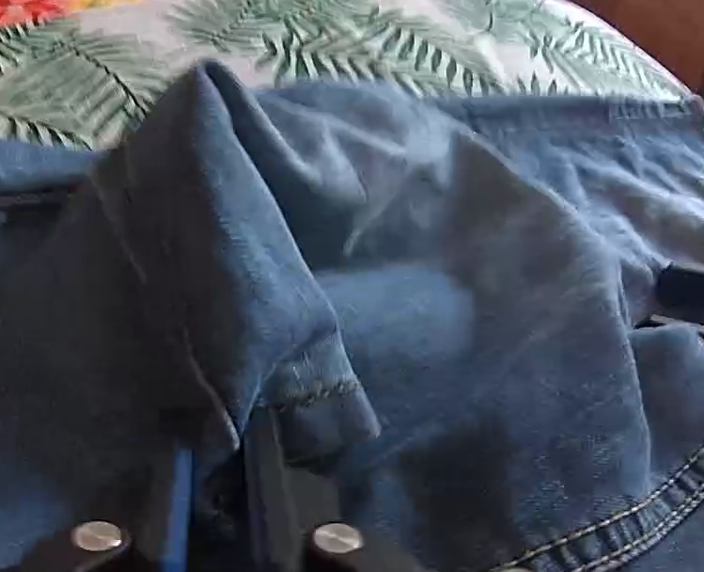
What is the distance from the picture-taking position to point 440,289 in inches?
5.85

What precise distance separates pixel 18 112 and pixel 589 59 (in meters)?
0.400

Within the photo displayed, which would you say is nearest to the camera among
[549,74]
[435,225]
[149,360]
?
[149,360]

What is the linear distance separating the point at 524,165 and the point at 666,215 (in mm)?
87

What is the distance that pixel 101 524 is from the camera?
70 millimetres

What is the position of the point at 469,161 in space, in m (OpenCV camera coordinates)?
(0.038, -0.039, 0.179)

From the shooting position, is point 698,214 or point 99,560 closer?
point 99,560

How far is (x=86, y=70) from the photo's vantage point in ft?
0.869

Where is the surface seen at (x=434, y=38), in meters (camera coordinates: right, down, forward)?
(0.061, -0.162, 0.361)

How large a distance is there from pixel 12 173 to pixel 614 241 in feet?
0.771

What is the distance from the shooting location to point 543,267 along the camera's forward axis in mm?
165

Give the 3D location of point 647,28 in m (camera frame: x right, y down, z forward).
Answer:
(0.780, -0.622, 1.231)

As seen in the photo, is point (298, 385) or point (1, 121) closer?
point (298, 385)

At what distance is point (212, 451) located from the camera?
0.315 feet

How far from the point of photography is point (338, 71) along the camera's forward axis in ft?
0.999

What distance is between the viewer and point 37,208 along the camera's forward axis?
13.5 centimetres

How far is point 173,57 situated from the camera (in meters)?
0.284

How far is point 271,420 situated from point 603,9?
1589 millimetres

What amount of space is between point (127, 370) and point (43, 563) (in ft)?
0.154

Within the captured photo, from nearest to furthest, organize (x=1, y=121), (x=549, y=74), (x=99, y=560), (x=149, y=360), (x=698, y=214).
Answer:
1. (x=99, y=560)
2. (x=149, y=360)
3. (x=1, y=121)
4. (x=698, y=214)
5. (x=549, y=74)

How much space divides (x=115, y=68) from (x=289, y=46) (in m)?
0.100

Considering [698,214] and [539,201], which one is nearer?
[539,201]

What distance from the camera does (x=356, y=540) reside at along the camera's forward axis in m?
0.075
